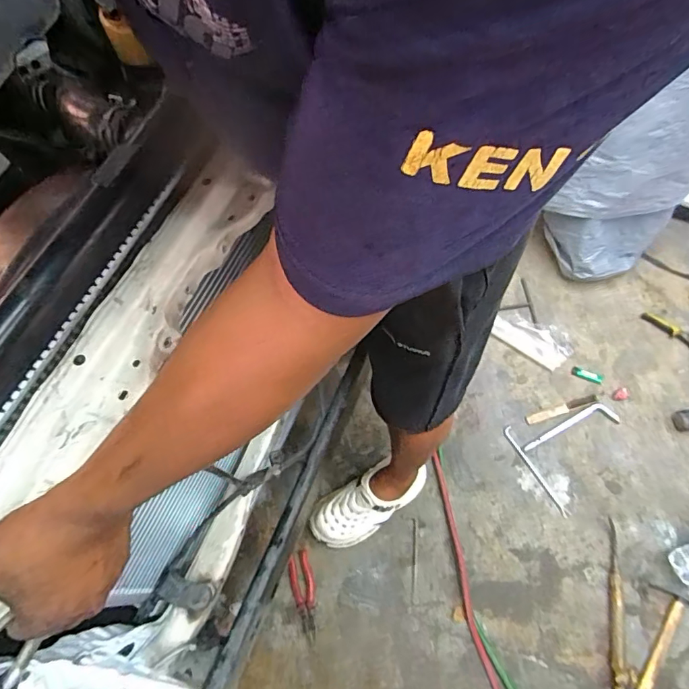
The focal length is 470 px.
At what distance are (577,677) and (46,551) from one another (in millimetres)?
1113

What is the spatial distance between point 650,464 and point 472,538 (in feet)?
1.63

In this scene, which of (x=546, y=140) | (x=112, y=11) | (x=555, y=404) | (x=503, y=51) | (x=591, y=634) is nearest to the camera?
(x=503, y=51)

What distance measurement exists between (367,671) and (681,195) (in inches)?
53.42

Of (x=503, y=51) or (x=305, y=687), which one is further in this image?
(x=305, y=687)

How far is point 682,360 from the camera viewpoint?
4.102 feet

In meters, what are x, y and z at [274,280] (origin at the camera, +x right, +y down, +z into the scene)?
(-0.038, -0.036, 0.272)

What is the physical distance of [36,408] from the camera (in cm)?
41.4

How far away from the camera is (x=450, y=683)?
98.6 cm

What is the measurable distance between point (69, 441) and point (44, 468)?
1.07 inches

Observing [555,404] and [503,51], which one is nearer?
[503,51]

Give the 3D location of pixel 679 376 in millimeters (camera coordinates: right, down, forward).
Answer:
(916, 88, 1221)

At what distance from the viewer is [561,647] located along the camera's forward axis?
3.269 feet

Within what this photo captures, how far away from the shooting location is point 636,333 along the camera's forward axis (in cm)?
128.4

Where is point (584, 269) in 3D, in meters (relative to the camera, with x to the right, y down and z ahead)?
(0.683, -0.211, 1.292)

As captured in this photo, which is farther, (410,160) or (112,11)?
(112,11)

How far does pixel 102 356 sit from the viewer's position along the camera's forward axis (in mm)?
442

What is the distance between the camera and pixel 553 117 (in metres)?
0.15

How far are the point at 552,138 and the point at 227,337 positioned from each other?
20.3 cm

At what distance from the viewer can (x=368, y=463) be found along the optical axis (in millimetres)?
1186

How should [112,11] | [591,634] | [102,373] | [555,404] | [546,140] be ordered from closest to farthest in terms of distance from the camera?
[546,140], [102,373], [112,11], [591,634], [555,404]

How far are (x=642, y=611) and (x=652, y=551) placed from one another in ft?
0.44

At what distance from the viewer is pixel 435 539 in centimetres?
111.2
